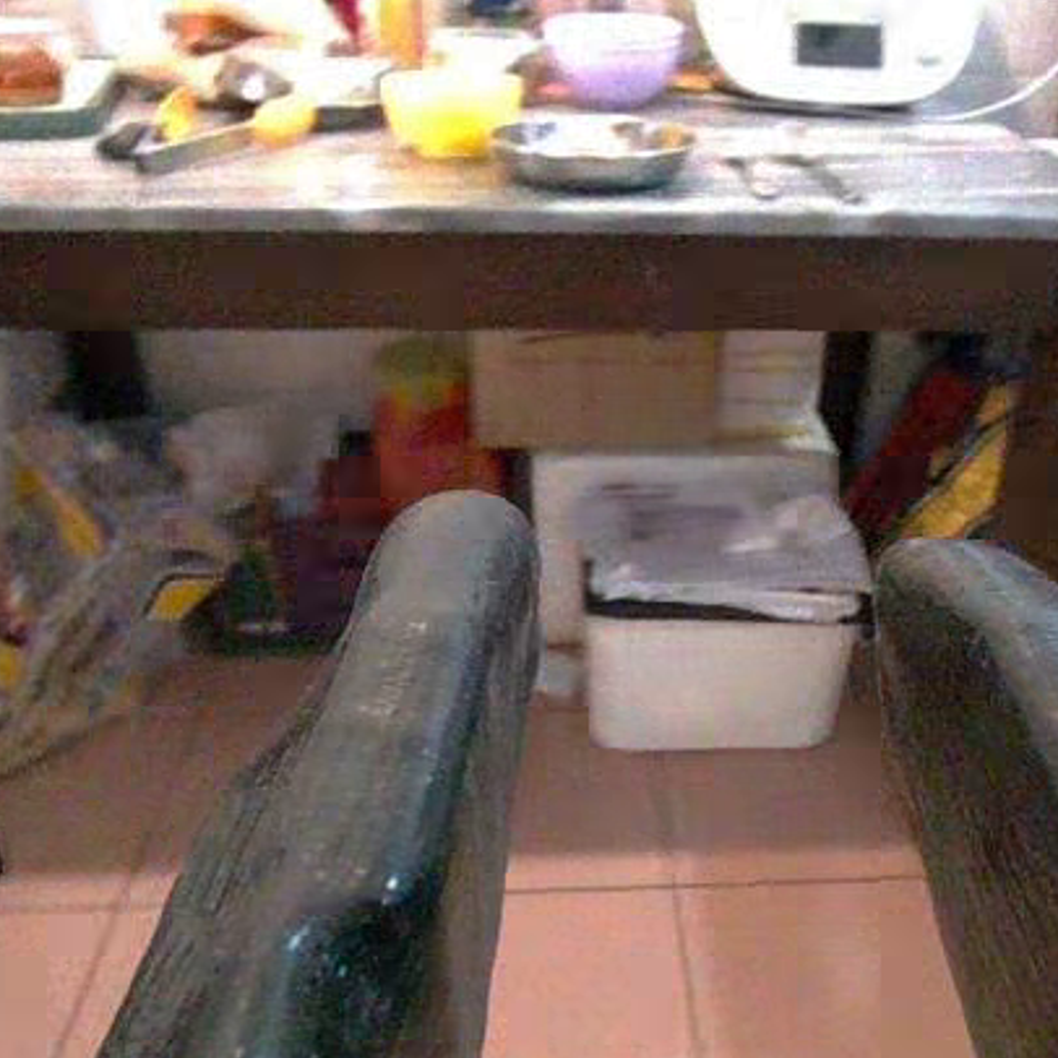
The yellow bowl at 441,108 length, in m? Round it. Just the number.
0.09
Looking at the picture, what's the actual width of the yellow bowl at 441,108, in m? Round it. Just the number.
0.07
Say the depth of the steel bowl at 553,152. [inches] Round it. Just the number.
28
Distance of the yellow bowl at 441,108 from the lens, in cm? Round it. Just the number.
77
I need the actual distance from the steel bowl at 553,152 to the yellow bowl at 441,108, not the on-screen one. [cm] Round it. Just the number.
12
